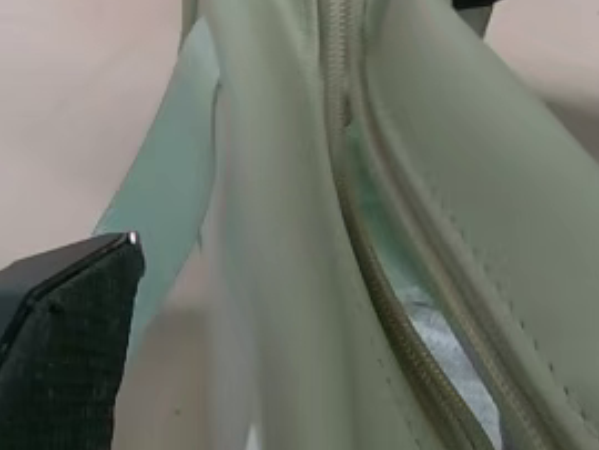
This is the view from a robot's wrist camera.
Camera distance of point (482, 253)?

Close to 10.9 cm.

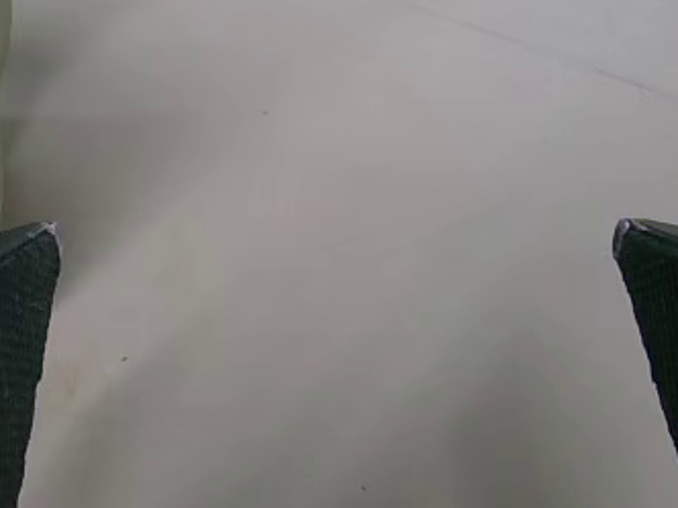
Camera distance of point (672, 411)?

Close to 9.6 cm.

